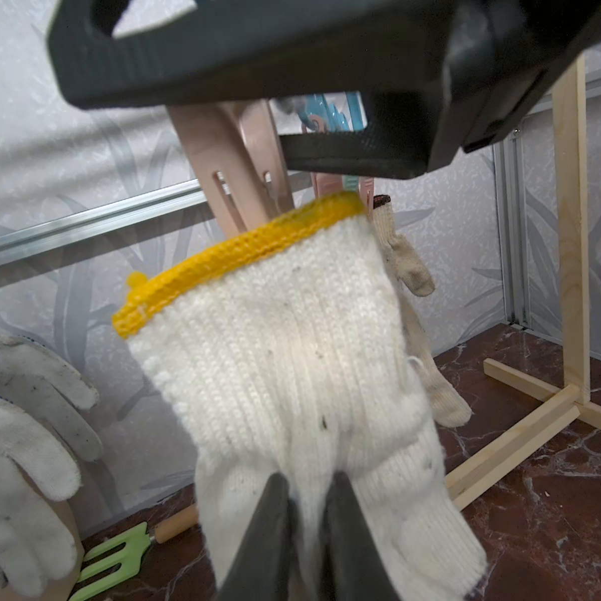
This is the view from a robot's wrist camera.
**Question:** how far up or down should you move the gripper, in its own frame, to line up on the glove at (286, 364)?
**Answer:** up 0.031 meters

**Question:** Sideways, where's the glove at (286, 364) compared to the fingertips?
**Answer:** left 0.006 meters

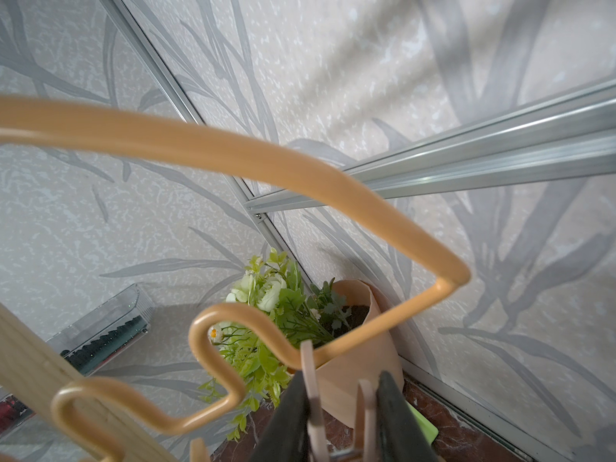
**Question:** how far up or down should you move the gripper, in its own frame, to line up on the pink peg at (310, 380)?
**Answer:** up 0.011 meters

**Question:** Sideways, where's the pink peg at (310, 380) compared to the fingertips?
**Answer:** left 0.010 meters

